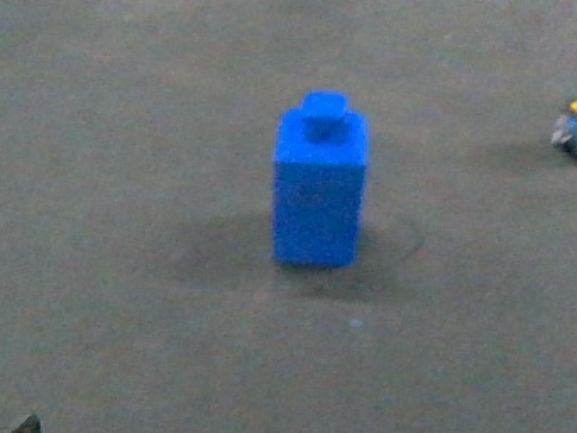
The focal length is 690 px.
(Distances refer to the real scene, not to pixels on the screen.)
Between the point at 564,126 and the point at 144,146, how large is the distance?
0.934 ft

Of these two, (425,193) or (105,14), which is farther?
(105,14)

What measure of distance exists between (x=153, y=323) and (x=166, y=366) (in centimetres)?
3.0

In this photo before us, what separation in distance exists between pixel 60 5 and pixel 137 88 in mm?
189

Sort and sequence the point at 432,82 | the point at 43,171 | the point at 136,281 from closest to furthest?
the point at 136,281 → the point at 43,171 → the point at 432,82

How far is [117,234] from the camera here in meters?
0.407

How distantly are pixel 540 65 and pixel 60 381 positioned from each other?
456 millimetres

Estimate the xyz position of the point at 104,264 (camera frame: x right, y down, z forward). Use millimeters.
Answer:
(-105, 28, 386)

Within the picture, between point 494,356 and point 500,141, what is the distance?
197 mm

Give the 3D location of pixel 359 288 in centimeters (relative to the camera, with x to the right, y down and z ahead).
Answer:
(3.9, 4.0, 37.7)

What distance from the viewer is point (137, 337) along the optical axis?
34.6 cm

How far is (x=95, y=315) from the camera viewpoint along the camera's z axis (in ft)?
1.170

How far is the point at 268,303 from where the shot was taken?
36.6cm

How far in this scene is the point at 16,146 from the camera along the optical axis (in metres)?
0.479

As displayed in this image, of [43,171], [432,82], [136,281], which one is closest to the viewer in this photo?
[136,281]

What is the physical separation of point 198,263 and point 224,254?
1.6 centimetres

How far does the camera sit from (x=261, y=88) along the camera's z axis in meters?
0.546

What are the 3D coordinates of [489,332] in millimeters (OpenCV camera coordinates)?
(105, 61, 355)

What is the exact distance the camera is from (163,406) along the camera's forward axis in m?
0.314

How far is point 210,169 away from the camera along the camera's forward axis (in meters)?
0.459

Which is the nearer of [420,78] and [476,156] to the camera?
[476,156]

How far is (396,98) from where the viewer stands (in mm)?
536
